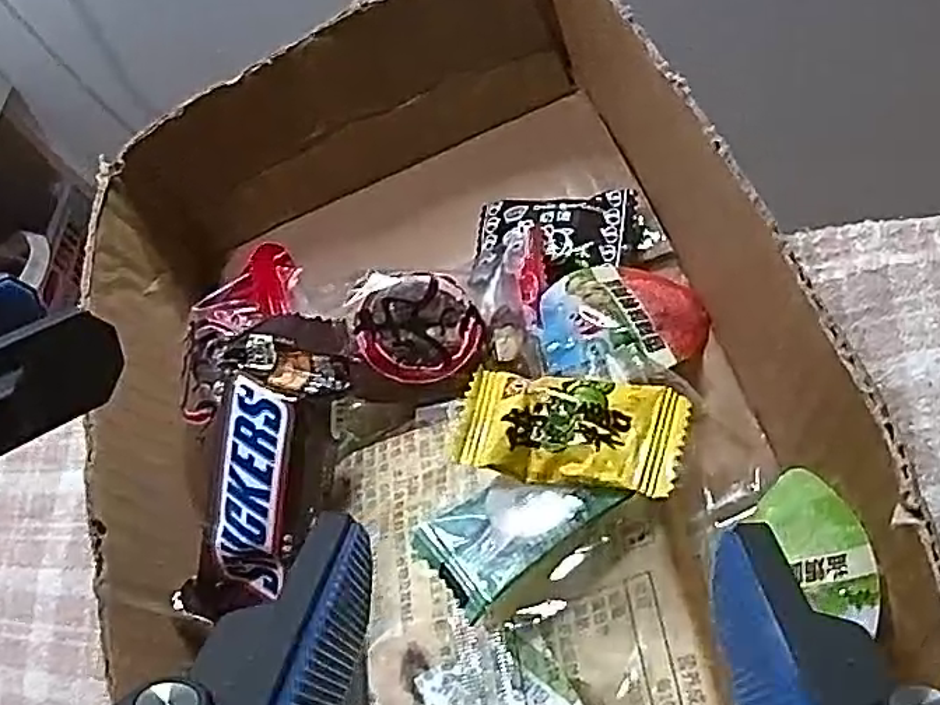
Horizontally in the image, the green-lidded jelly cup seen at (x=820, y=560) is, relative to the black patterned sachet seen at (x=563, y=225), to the right.
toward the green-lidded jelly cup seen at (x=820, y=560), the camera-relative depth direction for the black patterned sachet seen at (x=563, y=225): closer
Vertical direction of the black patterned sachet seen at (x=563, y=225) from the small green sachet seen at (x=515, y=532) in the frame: up
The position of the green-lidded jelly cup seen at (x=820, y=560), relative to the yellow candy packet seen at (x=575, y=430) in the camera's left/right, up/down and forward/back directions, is 0.052 metres right, 0.028 metres down and 0.004 metres back.
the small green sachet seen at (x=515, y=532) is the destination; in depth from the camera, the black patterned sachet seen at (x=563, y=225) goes closer
